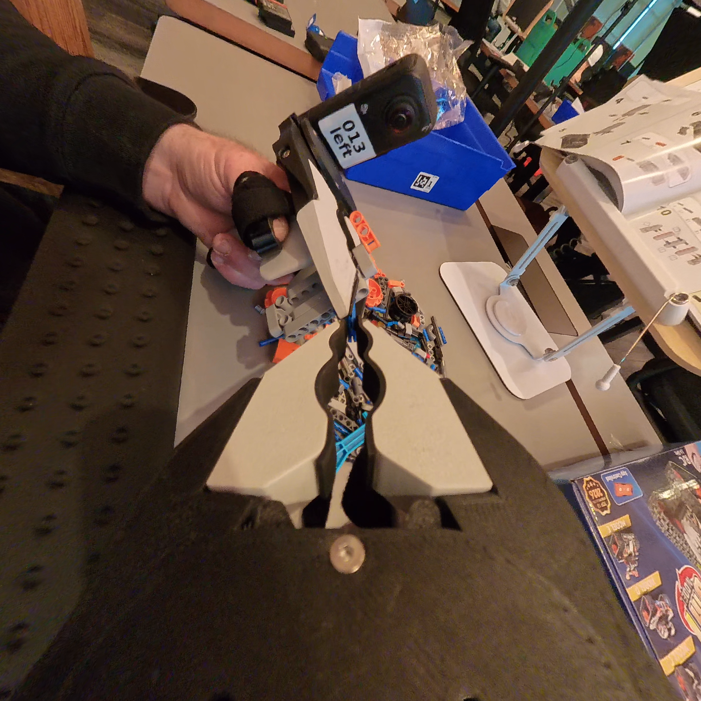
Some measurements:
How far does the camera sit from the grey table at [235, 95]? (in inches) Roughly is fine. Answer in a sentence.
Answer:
The estimated depth of the grey table at [235, 95] from the camera is 17 inches.
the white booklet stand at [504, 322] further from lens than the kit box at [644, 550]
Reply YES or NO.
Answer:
YES
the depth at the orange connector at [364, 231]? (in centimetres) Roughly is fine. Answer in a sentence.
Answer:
Looking through the camera, the orange connector at [364, 231] is about 17 centimetres away.
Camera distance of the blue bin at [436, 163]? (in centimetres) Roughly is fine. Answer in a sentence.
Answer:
From where the picture was taken, the blue bin at [436, 163] is about 46 centimetres away.
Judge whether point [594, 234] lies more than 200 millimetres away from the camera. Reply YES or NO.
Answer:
YES
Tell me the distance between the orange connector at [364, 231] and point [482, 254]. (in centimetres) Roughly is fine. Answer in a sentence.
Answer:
distance from the orange connector at [364, 231] to point [482, 254] is roughly 43 centimetres
